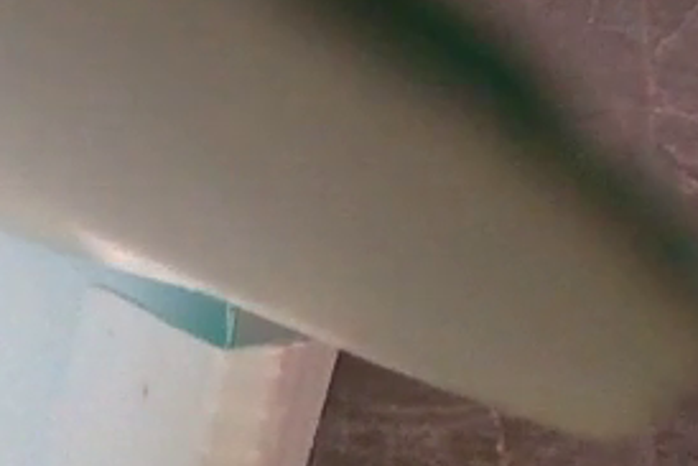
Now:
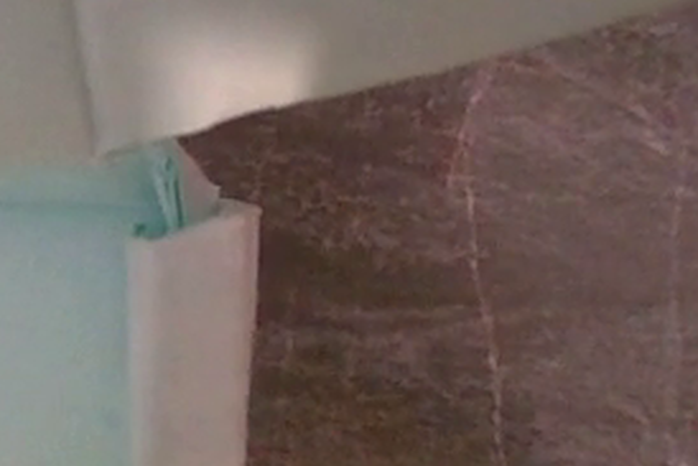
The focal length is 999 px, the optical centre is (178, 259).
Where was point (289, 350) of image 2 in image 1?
[344, 436]
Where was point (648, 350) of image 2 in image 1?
[627, 441]
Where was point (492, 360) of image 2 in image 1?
[500, 447]
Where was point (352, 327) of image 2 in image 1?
[391, 419]
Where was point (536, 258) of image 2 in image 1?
[530, 367]
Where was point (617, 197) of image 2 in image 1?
[593, 318]
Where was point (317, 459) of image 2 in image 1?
out of view
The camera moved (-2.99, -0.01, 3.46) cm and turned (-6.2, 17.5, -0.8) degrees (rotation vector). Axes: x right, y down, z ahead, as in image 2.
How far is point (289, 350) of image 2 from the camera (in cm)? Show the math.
In image 1: (344, 436)
Lens distortion: small
With the camera's turn undone = (344, 436) rotated by (6.2, -17.5, 0.8) degrees = (34, 325)
Disparity in x = 34 − 289 = -255 px
Pixels from centre = 34 − 178 = -144 px
Depth = (focal length × move right − pixels from centre × move ahead) / disparity = (999 × (-2.99) − (-144) × 3.46) / (-255) = (-2987.01 − (-498.24)) / (-255) = -2488.77 / (-255) = 9.8 cm
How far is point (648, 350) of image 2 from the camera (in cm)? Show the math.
In image 1: (627, 441)
Lens distortion: small
With the camera's turn undone = (627, 441) rotated by (6.2, -17.5, 0.8) degrees = (290, 324)
Disparity in x = 290 − 648 = -358 px
Pixels from centre = 290 − 178 = 112 px
Depth = (focal length × move right − pixels from centre × move ahead) / disparity = (999 × (-2.99) − 112 × 3.46) / (-358) = (-2987.01 − 387.52) / (-358) = -3374.53 / (-358) = 9.4 cm
